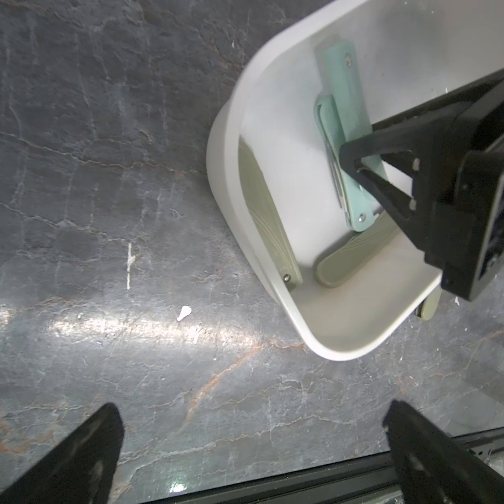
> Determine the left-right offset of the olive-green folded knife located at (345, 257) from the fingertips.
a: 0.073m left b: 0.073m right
b
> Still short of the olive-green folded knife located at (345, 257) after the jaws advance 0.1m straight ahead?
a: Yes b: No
a
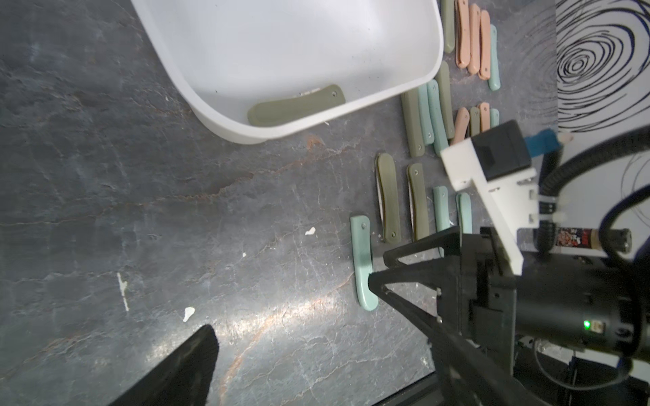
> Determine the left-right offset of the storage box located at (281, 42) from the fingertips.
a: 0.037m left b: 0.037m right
a
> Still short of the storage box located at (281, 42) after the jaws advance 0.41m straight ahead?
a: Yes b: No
b
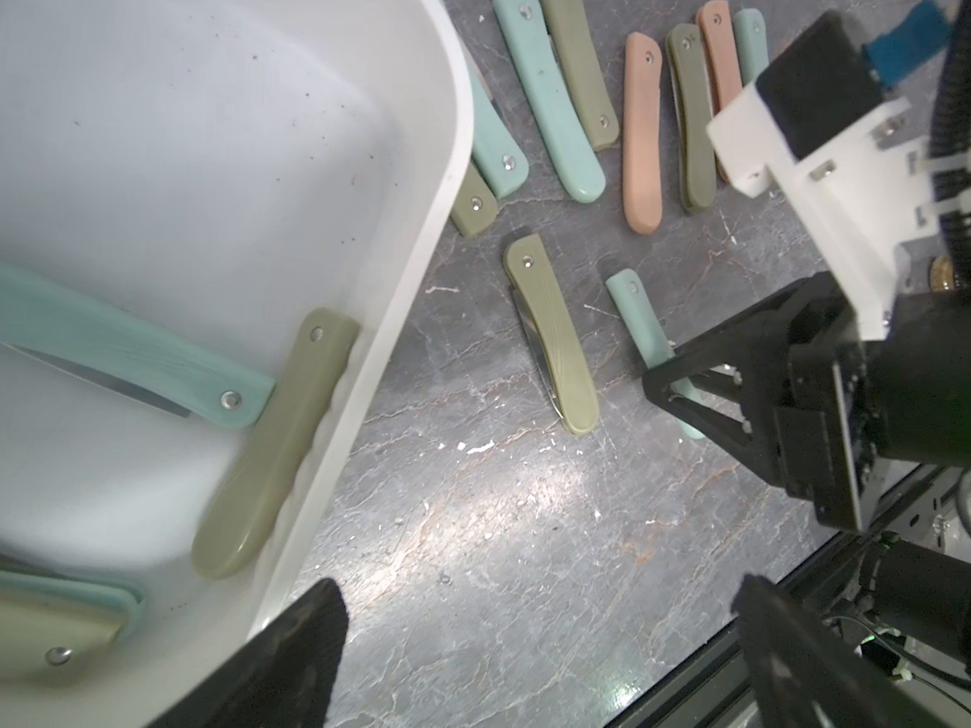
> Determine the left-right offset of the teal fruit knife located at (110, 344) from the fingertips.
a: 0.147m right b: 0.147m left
b
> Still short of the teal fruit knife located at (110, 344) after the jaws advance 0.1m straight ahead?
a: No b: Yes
a
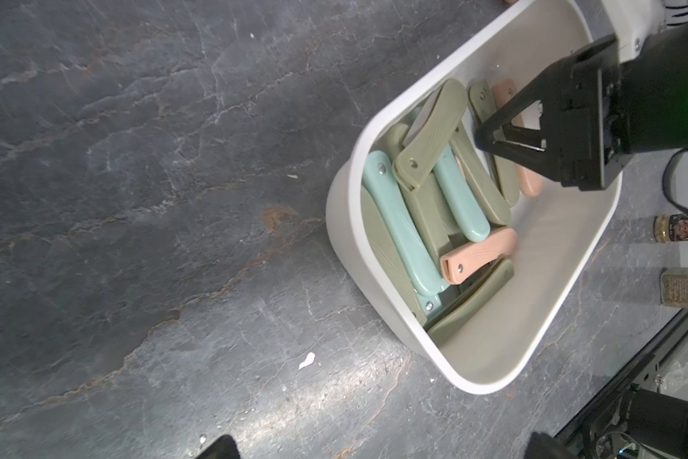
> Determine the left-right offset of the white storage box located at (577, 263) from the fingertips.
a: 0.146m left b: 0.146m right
b
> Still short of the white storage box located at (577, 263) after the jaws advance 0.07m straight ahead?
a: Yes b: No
a
